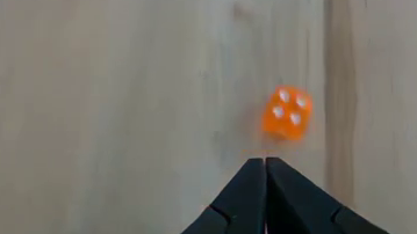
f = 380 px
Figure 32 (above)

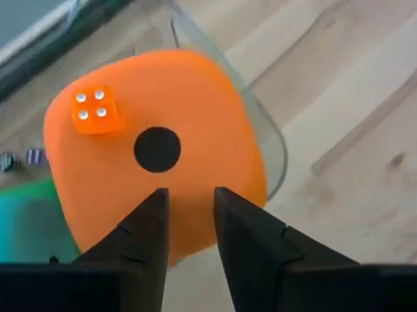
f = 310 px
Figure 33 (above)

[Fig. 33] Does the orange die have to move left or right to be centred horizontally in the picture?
right
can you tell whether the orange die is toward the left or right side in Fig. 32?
right
